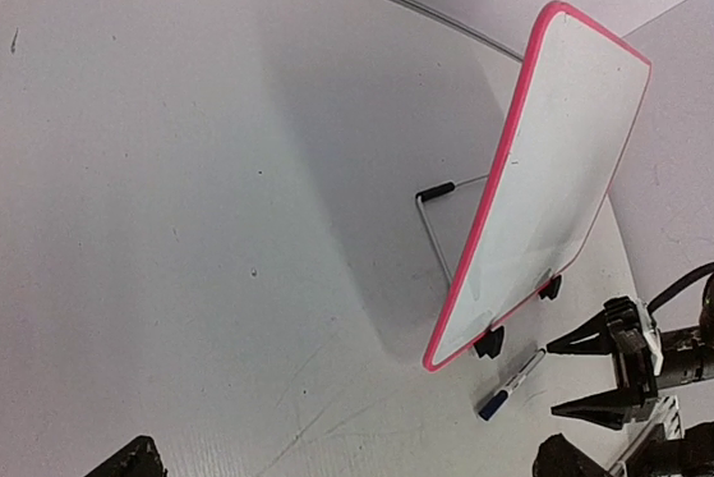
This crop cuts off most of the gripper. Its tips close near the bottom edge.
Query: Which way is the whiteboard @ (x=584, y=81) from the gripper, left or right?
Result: Right.
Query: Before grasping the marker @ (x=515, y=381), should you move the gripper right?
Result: Yep.
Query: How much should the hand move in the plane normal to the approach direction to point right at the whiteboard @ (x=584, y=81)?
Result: Right by 16.1cm, up by 7.7cm.
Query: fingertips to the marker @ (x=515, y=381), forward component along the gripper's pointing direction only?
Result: 25.2cm.
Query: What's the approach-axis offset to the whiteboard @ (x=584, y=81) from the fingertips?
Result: 22.4cm.
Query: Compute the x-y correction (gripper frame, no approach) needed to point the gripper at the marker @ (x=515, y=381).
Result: Right by 16.7cm, down by 22.1cm.
